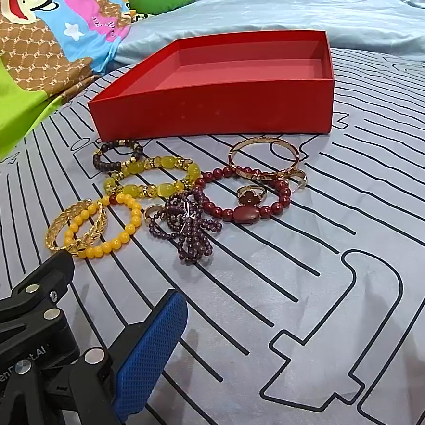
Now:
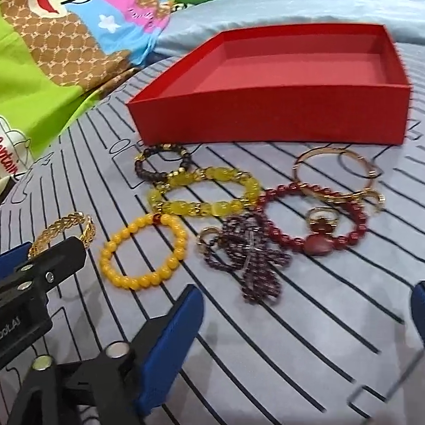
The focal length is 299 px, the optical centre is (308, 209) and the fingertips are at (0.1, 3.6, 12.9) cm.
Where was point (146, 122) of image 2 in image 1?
[104, 119]
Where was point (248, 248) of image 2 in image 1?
[184, 217]
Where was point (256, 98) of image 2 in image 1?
[199, 95]
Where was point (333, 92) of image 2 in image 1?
[266, 87]
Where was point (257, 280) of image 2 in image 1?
[191, 243]
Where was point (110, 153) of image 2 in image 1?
[71, 150]
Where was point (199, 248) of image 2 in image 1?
[145, 222]
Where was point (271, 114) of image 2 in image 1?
[213, 109]
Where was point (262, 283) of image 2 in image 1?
[197, 247]
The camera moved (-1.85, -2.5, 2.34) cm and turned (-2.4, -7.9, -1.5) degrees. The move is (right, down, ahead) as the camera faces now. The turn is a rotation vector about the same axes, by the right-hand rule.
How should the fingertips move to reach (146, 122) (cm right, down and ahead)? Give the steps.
In image 1: (104, 119)
Lens distortion: too large to triangulate
Depth ≈ 23.4 cm
Right of the camera ≈ -14.6 cm
Down from the camera ≈ -8.0 cm
Offset = (right, down, depth) - fingertips = (-14.6, -8.0, 23.4) - (0.1, 3.6, 12.9) = (-14.7, -11.6, 10.5) cm
If I closed now, would that point be between the fingertips? no
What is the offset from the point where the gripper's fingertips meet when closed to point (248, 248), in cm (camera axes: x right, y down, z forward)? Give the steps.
In image 1: (184, 217)
Lens distortion: small
Corrected for the turn = (184, 217) rotated by (2.4, 7.9, 1.5) degrees = (230, 202)
Disparity in y = 202 - 248 = -46 px
Pixels from centre = 202 - 209 = -7 px
Depth = (focal length * move down - pixels from centre * move ahead) / disparity = (299 * (-2.5) - (-7) * 2.34) / (-46) = (-747.5 - (-16.38)) / (-46) = -731.12 / (-46) = 15.9 cm
Right of the camera = (x - centre x) * depth / focal length = (248 - 308) * 15.9 / 299 = -3.2 cm
Down from the camera = (y - centre y) * depth / focal length = (248 - 209) * 15.9 / 299 = 2.1 cm
Offset = (right, down, depth) - fingertips = (-3.2, 2.1, 15.9) - (0.1, 3.6, 12.9) = (-3.3, -1.5, 3.0) cm
If I closed now, would that point be between the fingertips? no
